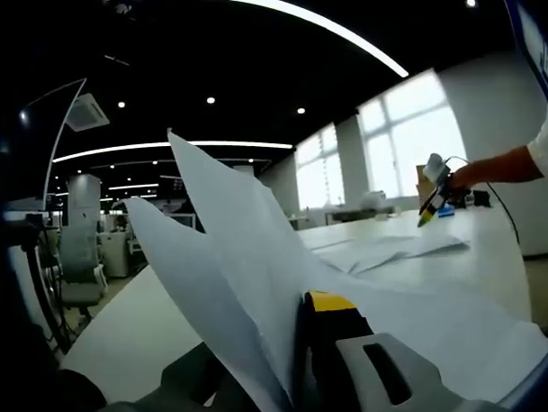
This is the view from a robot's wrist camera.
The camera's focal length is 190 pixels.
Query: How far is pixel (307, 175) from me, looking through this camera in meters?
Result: 4.62 meters
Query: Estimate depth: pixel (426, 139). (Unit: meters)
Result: 1.85 meters
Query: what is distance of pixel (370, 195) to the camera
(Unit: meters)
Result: 2.46 meters
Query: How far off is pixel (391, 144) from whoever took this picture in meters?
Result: 2.42 meters
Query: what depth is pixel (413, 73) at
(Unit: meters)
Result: 1.76 meters
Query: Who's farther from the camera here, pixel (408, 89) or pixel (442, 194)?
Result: Pixel (408, 89)
